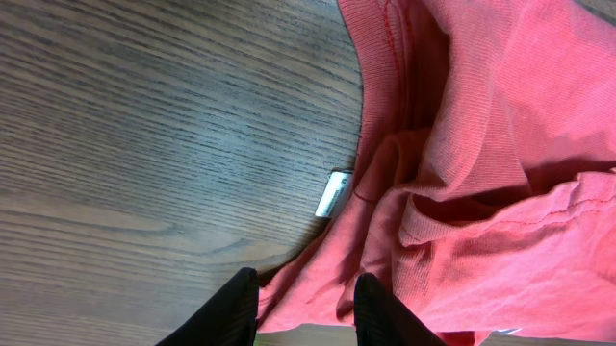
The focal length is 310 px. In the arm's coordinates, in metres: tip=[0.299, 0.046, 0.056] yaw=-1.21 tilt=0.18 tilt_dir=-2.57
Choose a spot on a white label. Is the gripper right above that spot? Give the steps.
White label: pixel (337, 192)
Where the gripper would land: (302, 161)
Offset right in the picture ≈ 0.018 m
Offset up in the picture ≈ -0.021 m
Picture right, in the arm's axes = (cos(yaw), sin(yaw)) = (cos(-1.21), sin(-1.21)) = (0.353, -0.936)
Picture up, in the arm's axes = (-sin(yaw), cos(yaw)) = (0.936, 0.353)
Move = offset right × picture right + offset up × picture up = 0.018 × (0.353, -0.936) + (-0.021) × (0.936, 0.353) = (-0.013, -0.024) m
New position = tip + move = (0.299, 0.046) + (-0.013, -0.024) = (0.286, 0.022) m
Length of the move = √((-0.013)² + (-0.024)²) = 0.027 m
Lined up (within 0.02 m)? 0.027 ≥ 0.02, so no
